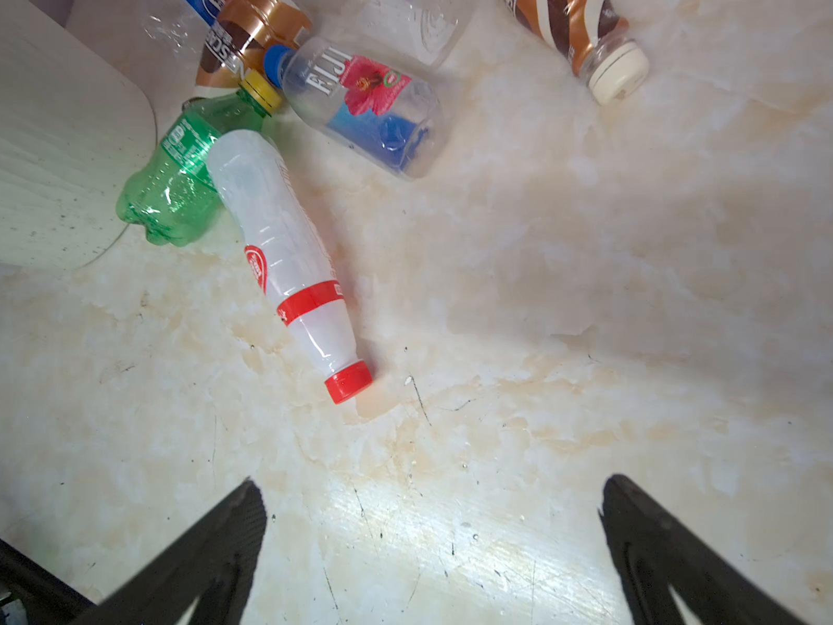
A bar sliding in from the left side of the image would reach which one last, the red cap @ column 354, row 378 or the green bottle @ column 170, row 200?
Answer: the red cap
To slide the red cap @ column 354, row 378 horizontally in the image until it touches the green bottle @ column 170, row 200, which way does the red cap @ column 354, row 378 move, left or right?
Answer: left
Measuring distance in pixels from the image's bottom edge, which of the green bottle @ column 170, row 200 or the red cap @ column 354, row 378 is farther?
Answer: the green bottle
